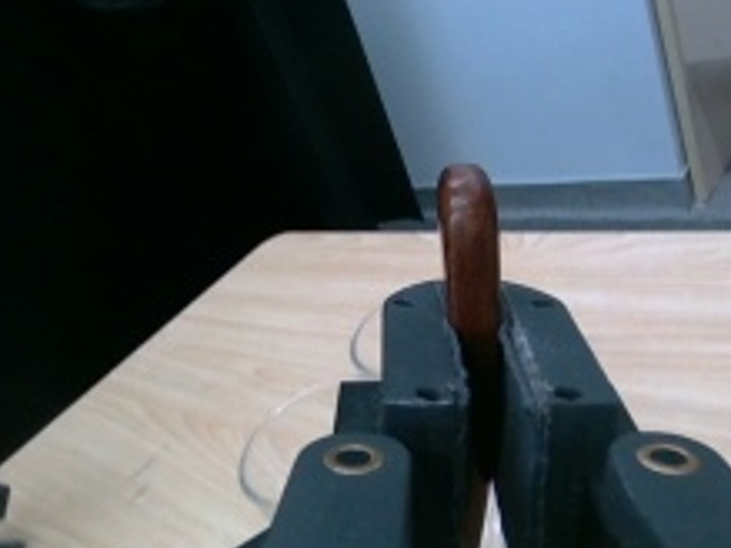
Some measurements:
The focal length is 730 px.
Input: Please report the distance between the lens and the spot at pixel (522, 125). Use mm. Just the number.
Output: 1713
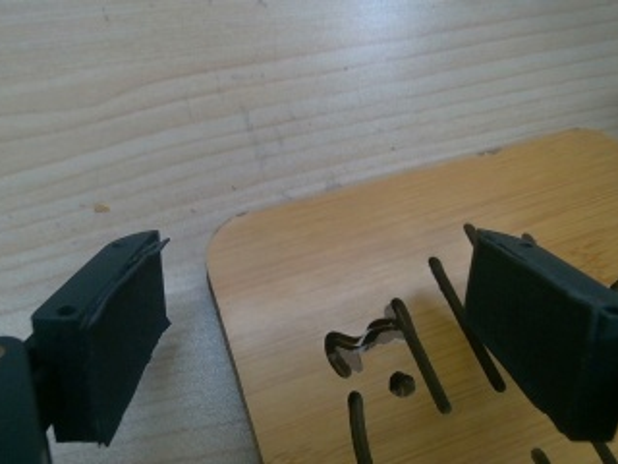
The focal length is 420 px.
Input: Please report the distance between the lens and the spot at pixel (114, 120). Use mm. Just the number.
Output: 138
